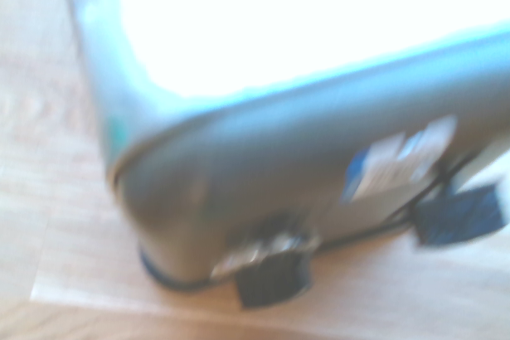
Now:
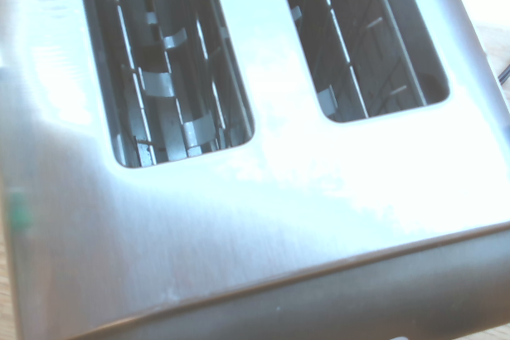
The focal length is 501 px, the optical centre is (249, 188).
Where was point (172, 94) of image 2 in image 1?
out of view
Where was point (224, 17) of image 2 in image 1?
out of view
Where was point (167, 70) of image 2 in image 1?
out of view
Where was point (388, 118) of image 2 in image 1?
out of view
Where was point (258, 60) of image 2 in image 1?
out of view
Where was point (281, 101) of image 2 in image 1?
out of view
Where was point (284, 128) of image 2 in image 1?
out of view
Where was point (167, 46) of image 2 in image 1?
out of view
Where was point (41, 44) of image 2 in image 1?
out of view
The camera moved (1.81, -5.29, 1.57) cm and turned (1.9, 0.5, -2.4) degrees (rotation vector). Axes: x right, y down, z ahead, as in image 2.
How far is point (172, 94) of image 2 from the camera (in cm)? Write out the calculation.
In image 1: out of view, so can't triangulate
Estimated depth ≈ 22.9 cm
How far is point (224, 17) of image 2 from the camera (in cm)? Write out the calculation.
In image 1: out of view, so can't triangulate
Estimated depth ≈ 14.3 cm
